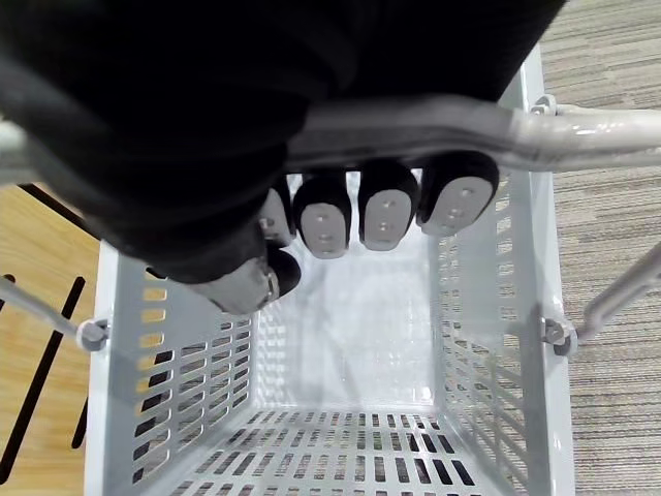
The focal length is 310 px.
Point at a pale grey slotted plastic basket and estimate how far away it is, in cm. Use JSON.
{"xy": [403, 376], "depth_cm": 34.0}
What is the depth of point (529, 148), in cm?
7.1
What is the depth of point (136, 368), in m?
0.202
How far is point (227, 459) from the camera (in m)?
0.248
